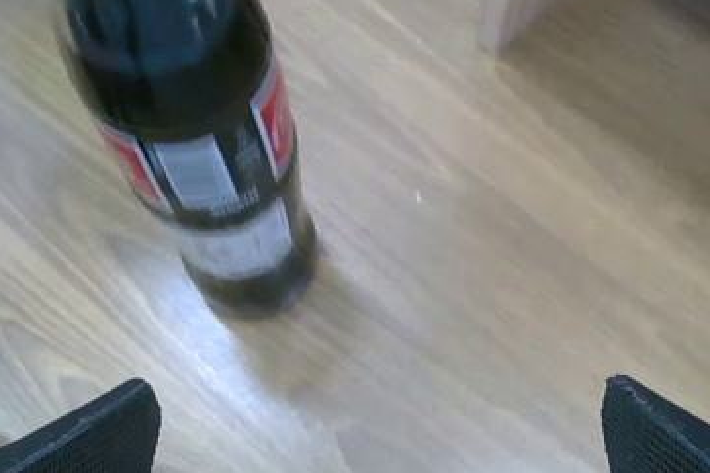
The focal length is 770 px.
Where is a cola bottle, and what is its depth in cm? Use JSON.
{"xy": [196, 135], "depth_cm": 22.5}
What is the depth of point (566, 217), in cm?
40.8
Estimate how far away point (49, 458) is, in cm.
10.6
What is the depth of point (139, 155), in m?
0.233
